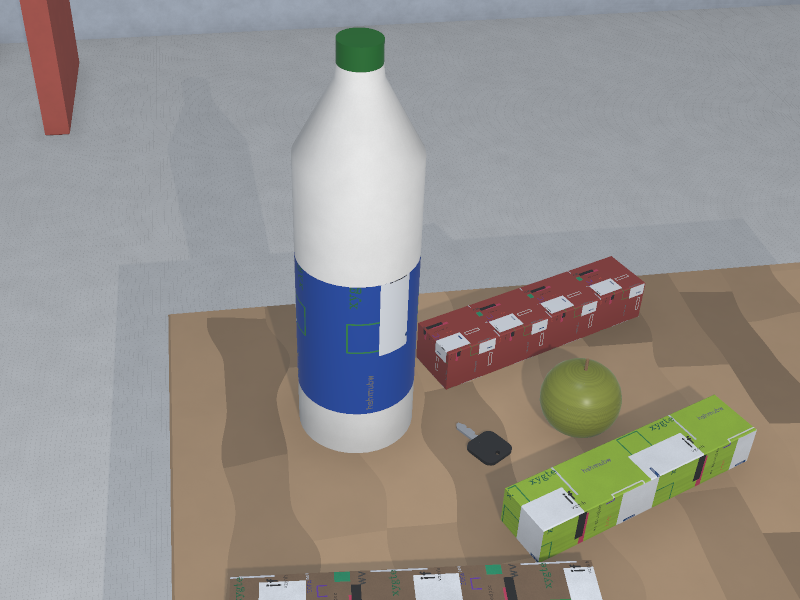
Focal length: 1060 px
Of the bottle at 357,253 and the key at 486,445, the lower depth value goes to the bottle.
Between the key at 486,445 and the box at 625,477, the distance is 11.2 cm.
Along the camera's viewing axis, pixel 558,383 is 79.0 cm out.
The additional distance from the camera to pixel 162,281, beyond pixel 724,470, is 131.4 cm.
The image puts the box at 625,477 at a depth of 73.7 cm.
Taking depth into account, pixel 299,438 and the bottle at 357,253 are 18.8 cm apart.
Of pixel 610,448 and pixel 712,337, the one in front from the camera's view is pixel 610,448.
